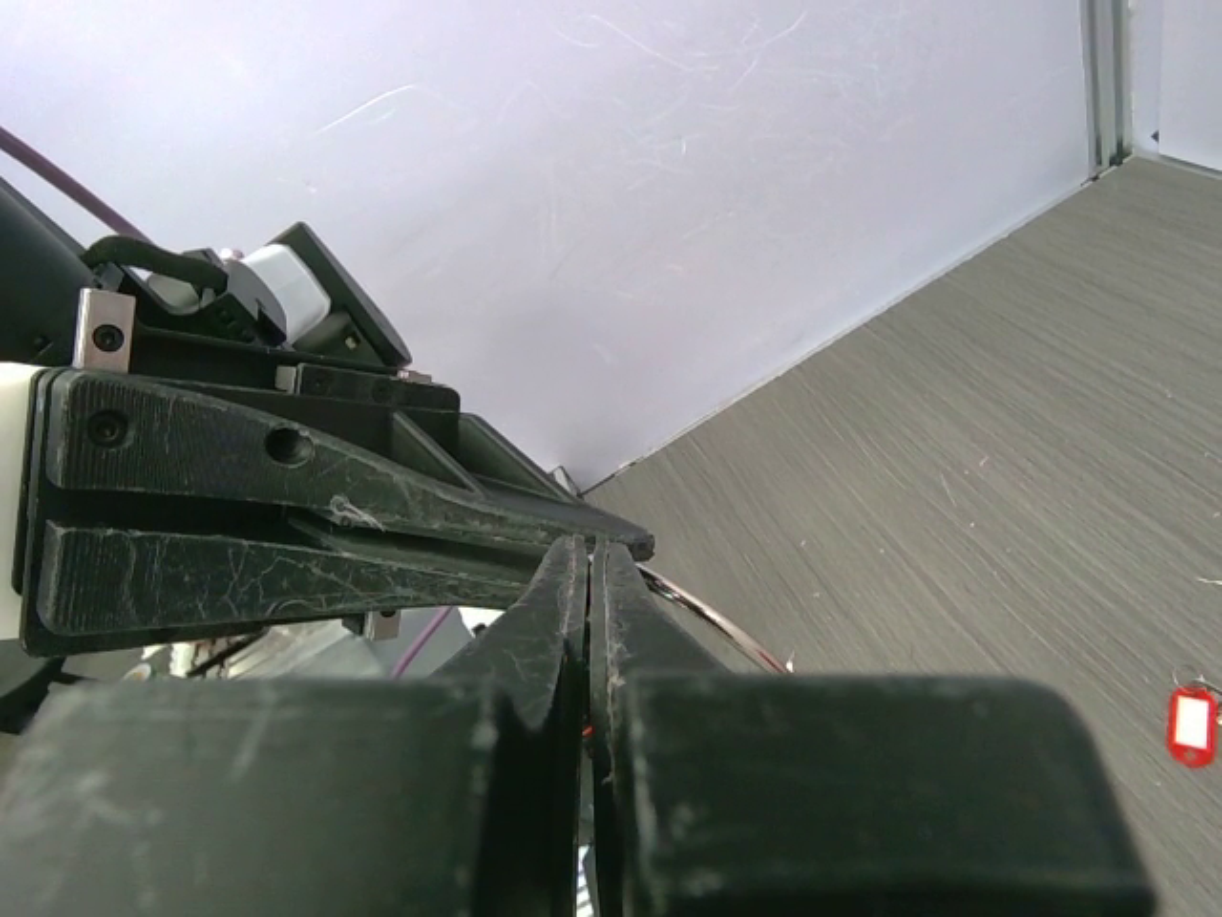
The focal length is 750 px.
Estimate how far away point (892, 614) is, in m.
0.58
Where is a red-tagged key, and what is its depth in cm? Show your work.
Location: (1194, 707)
Edge pixels: (1190, 767), (1194, 686)
Span in the image = √((1194 - 1190)² + (767 - 686)²) = 81 px
True span ≈ 4.9 cm
Depth = focal length × true span / span in the image = 750 × 4.9 / 81 = 45.4 cm
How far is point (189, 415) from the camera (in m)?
0.15
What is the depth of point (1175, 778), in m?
0.43
